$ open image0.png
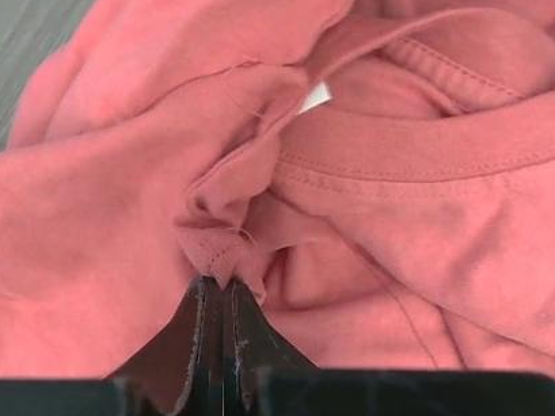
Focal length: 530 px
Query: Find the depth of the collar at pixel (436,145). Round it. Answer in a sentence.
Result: The collar at pixel (436,145) has a depth from the camera of 15 cm.
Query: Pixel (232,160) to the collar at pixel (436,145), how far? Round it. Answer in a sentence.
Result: The real-world distance between pixel (232,160) and the collar at pixel (436,145) is approximately 6 cm.
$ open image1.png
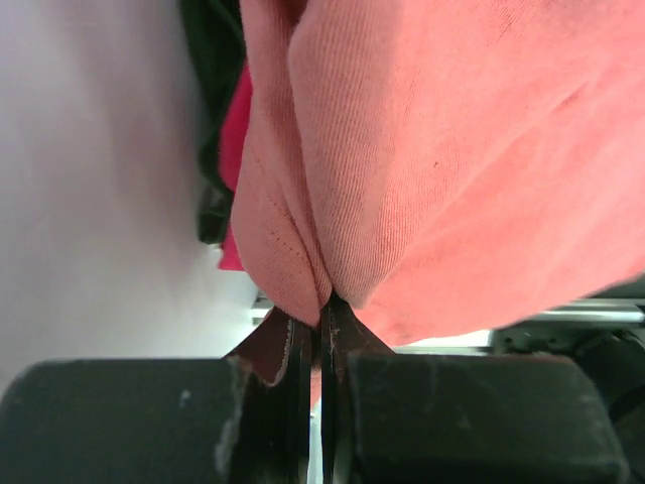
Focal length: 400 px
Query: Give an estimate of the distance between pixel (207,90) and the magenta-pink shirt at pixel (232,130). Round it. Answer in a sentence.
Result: The actual distance between pixel (207,90) and the magenta-pink shirt at pixel (232,130) is close to 4 cm.
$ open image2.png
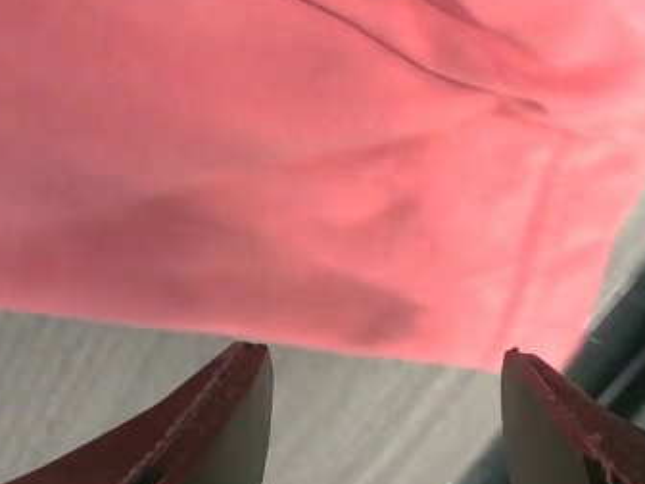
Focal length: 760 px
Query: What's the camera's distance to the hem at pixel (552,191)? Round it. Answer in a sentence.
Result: The hem at pixel (552,191) has a depth from the camera of 16 cm.
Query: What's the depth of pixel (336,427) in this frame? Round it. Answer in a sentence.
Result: Pixel (336,427) has a depth from the camera of 20 cm.
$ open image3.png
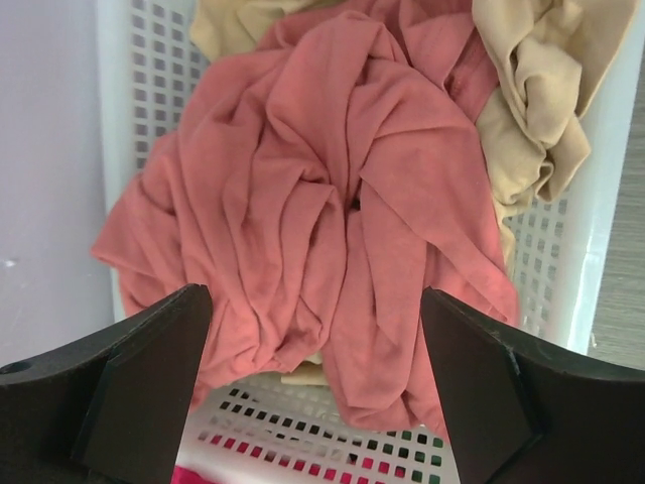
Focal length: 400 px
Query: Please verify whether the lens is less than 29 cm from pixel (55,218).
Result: yes
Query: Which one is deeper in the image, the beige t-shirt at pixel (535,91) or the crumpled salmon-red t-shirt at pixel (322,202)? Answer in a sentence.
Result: Seen from the camera, of the crumpled salmon-red t-shirt at pixel (322,202) and the beige t-shirt at pixel (535,91) the further one is the crumpled salmon-red t-shirt.
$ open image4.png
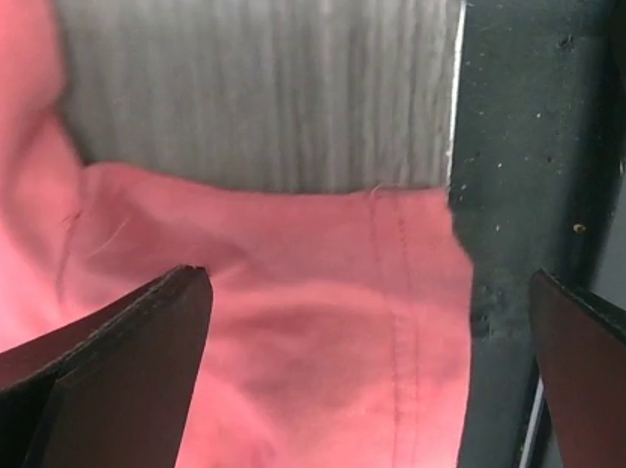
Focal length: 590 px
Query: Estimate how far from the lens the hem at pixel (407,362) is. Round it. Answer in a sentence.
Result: The camera sees the hem at pixel (407,362) at a depth of 17 cm.
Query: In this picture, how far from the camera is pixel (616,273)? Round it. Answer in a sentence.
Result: In this image, the depth of pixel (616,273) is roughly 15 cm.
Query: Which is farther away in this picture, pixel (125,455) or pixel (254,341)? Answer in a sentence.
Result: Looking at pixel (125,455) and pixel (254,341), the one further back is pixel (254,341).
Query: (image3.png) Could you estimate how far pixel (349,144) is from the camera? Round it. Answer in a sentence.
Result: Relative to the camera, pixel (349,144) sits at a depth of 22 cm.
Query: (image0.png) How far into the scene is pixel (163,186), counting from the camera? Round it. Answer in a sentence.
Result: From the lens, pixel (163,186) is about 17 cm away.
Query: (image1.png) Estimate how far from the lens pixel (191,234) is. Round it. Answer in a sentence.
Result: Pixel (191,234) has a depth from the camera of 20 cm.
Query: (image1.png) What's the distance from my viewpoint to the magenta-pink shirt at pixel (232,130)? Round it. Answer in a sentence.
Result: The range from the camera to the magenta-pink shirt at pixel (232,130) is 18 cm.
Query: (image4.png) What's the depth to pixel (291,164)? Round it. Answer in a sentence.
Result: The camera depth at pixel (291,164) is 15 cm.
